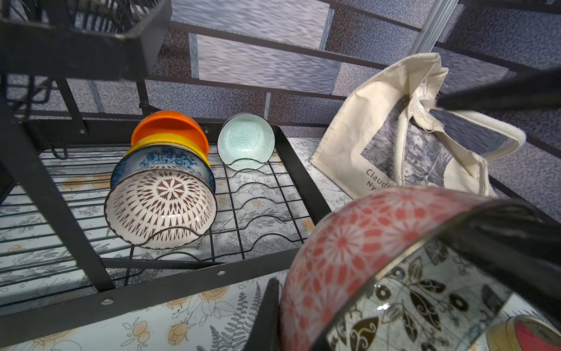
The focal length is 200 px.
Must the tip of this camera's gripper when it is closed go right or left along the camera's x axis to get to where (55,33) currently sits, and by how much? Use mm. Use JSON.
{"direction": "left", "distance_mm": 83}

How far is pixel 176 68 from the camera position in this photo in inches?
15.74

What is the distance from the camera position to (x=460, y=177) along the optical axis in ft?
1.293

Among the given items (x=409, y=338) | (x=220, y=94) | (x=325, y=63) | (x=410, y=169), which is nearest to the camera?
(x=409, y=338)

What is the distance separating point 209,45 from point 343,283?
46.6 cm

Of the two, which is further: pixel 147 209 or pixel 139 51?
pixel 147 209

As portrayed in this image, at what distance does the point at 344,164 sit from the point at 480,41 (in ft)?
1.301

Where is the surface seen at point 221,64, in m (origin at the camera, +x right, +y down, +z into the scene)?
(-0.133, -0.220, 0.423)

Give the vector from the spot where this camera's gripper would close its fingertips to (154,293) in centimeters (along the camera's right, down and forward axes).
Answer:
(-12.2, 5.4, 9.0)

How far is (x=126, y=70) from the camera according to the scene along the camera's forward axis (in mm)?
84

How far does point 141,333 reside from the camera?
7.98 inches

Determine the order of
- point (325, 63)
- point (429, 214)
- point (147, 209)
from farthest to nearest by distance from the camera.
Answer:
point (325, 63)
point (147, 209)
point (429, 214)

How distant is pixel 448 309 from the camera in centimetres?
10.6

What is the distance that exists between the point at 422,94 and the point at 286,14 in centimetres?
31.9

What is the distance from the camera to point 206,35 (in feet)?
1.262

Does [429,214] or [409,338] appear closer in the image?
[429,214]

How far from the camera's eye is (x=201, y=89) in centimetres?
43.9

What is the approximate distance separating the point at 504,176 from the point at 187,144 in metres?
0.602

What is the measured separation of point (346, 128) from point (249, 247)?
28.5 cm

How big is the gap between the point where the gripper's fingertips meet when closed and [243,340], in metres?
0.176

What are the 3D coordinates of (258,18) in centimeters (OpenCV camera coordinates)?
(-5.1, -29.4, 39.7)

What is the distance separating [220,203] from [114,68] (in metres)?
0.268

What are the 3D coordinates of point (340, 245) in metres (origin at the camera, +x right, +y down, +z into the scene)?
(0.019, 0.022, 0.065)

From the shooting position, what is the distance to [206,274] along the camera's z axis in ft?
0.644

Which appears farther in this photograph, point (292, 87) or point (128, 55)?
point (292, 87)

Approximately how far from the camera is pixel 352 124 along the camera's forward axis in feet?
1.297

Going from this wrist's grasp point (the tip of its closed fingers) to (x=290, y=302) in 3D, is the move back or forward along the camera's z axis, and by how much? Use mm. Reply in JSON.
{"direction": "back", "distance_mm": 29}
